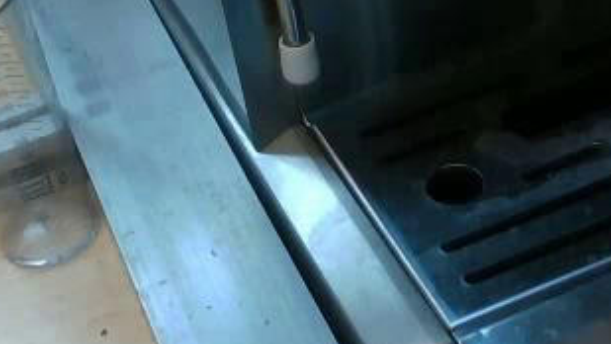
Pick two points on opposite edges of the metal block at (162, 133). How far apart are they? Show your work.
Real size ≈ 5.0 cm
Edges: (85, 165), (211, 114)
Apparent size = sqrt((211 - 85)^2 + (165 - 114)^2) = 136 px
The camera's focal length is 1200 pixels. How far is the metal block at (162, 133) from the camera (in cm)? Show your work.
Distance from the camera = focal length * real size / apparent size = 1200 * 5.0 / 136 = 44.1 cm
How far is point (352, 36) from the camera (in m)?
0.414
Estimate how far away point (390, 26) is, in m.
0.418
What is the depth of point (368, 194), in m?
0.399
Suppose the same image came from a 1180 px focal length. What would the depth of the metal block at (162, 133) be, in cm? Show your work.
Distance from the camera = focal length * real size / apparent size = 1180 * 5.0 / 136 = 43.4 cm
